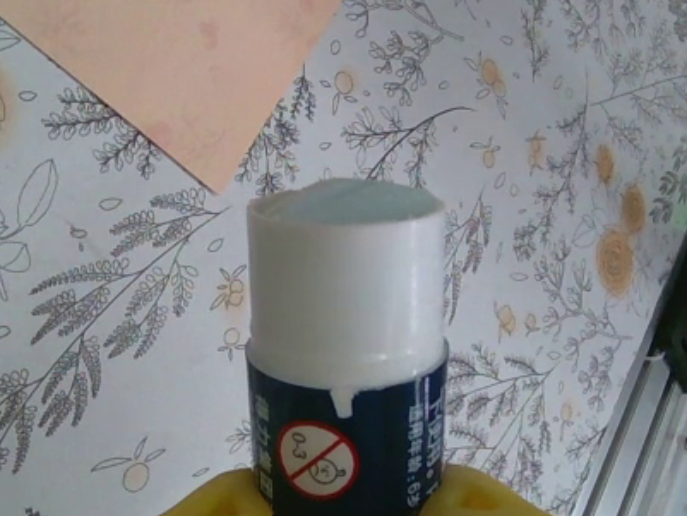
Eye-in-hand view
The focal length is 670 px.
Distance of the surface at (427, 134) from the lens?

Depth: 289mm.

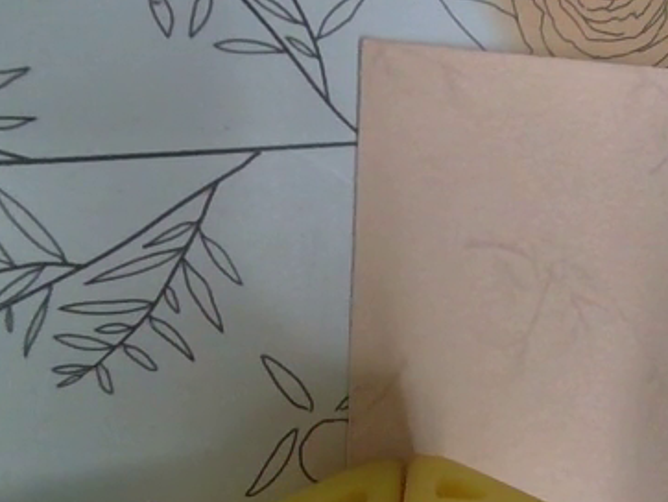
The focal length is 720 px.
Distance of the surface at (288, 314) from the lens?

Depth: 87mm.

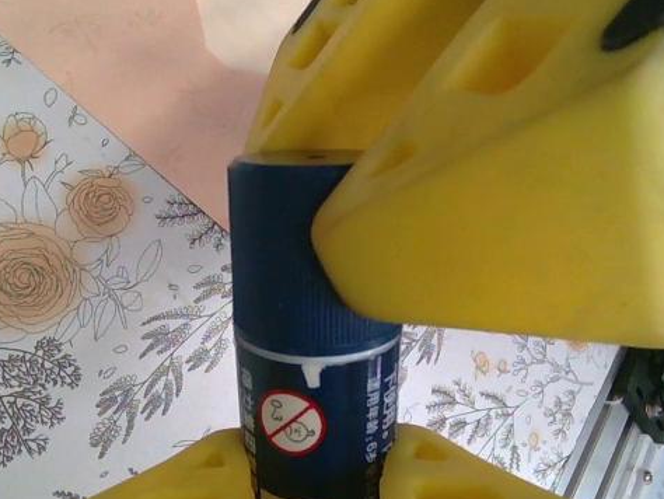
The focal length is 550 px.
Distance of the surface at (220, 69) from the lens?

Depth: 267mm.

